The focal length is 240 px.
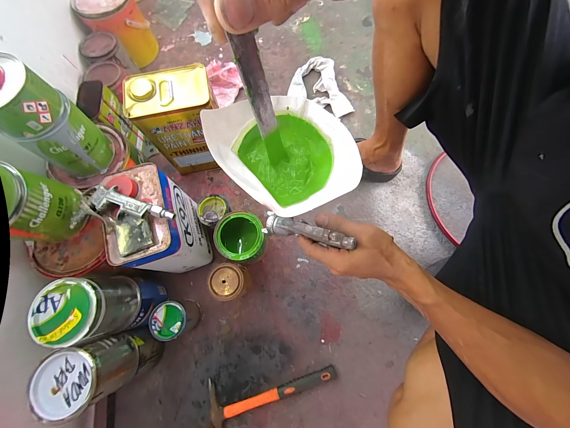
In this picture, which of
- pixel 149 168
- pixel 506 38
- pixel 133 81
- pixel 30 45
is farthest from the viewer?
pixel 30 45

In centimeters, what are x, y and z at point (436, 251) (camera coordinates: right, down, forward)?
(39.3, 9.6, 63.1)

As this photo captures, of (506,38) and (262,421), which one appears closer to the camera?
(506,38)

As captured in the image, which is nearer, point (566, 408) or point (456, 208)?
point (566, 408)

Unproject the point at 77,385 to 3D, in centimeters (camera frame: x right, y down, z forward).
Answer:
(-32.2, 26.6, 37.6)

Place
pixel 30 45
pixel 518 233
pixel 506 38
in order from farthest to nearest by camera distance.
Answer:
pixel 30 45
pixel 518 233
pixel 506 38

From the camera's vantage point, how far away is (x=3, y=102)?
33.8 cm

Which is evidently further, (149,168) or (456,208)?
(456,208)

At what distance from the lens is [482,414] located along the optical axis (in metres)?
0.296

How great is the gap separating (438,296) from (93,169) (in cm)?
64.6

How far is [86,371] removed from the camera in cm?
38.2

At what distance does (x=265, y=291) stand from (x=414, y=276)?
38.2 cm

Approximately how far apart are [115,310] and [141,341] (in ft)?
0.362

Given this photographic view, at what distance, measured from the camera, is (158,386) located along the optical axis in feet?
1.800

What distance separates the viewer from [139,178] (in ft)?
1.440

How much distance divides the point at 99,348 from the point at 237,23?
1.755 feet

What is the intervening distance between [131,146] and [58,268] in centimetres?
27.6

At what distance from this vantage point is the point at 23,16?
0.538 m

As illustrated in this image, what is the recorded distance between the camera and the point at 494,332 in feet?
0.899

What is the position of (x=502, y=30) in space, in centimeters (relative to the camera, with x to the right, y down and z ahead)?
(24.0, -20.2, 26.8)

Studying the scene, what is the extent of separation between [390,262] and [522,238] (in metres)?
0.173

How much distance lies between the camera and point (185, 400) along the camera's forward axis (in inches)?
21.45

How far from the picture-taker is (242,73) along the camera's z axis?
15.5 cm
